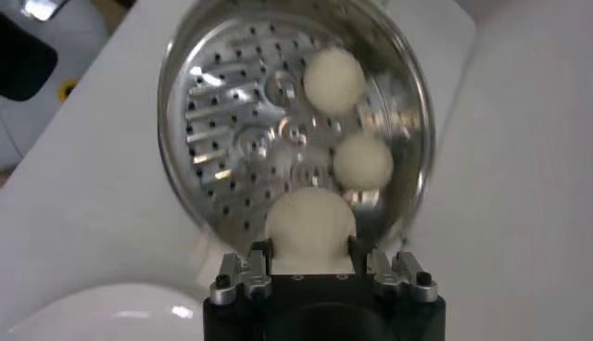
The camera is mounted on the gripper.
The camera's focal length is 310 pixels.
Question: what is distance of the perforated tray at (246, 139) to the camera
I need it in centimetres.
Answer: I'd estimate 33.9 centimetres.

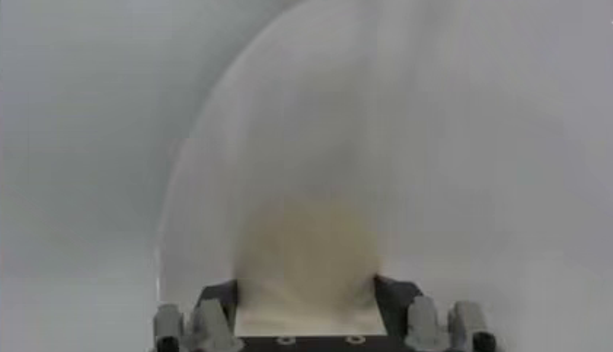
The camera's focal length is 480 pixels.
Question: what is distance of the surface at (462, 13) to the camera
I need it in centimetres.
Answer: I'd estimate 24.3 centimetres.

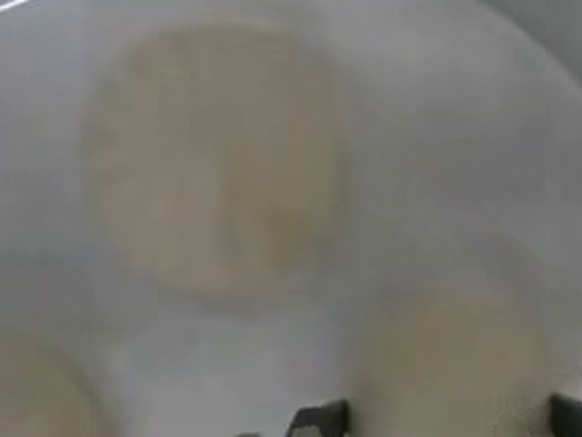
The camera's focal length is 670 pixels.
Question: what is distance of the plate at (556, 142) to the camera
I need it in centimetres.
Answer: I'd estimate 21.5 centimetres.

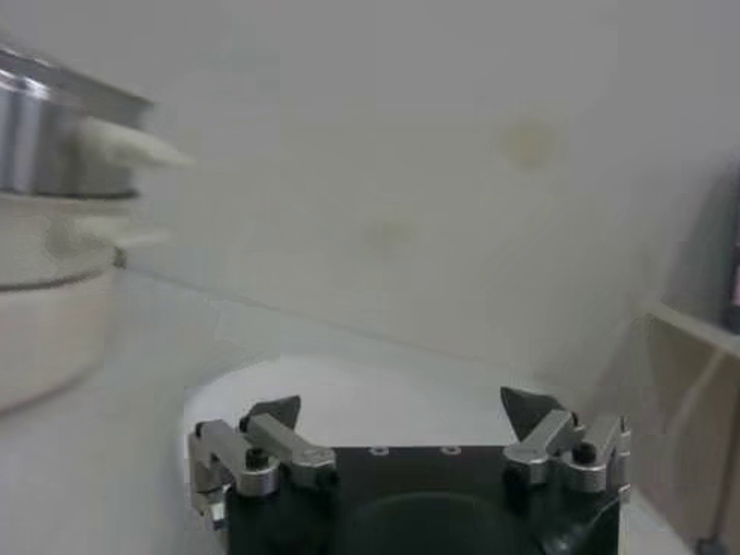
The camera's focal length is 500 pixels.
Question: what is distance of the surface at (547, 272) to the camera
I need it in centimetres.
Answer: I'd estimate 71.8 centimetres.

